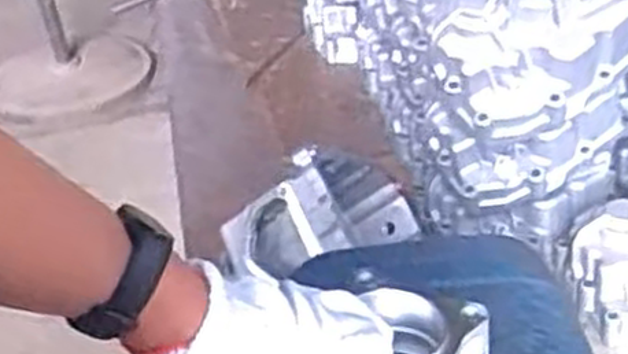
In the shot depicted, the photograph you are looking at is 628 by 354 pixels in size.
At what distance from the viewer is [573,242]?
1.116m

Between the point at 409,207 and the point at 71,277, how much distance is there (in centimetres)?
87.0

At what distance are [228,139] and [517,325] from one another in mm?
879

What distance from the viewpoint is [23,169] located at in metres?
0.412

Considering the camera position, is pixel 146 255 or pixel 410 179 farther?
pixel 410 179

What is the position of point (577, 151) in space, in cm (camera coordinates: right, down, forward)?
(31.0, -3.0, 115.6)

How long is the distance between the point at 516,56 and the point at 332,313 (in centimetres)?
60.2

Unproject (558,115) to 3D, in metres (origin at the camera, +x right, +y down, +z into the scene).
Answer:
(0.267, -0.066, 1.078)

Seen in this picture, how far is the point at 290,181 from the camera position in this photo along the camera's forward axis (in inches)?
42.16

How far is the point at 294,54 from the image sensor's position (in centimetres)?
174.4

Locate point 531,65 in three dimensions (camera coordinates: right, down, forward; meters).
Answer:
(0.232, -0.119, 1.060)

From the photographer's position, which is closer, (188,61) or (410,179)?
(410,179)

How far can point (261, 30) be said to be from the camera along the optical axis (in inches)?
74.52

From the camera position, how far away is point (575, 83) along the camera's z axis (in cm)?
106.0

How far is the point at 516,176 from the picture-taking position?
114.9 centimetres

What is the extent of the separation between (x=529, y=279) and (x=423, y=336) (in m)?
0.320

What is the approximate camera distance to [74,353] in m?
1.746

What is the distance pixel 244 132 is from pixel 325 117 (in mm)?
148

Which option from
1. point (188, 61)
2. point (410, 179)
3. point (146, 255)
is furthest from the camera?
point (188, 61)

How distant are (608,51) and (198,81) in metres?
0.871

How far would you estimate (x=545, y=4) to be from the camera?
106.6 cm

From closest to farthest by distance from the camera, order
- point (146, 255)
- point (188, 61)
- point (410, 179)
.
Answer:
1. point (146, 255)
2. point (410, 179)
3. point (188, 61)
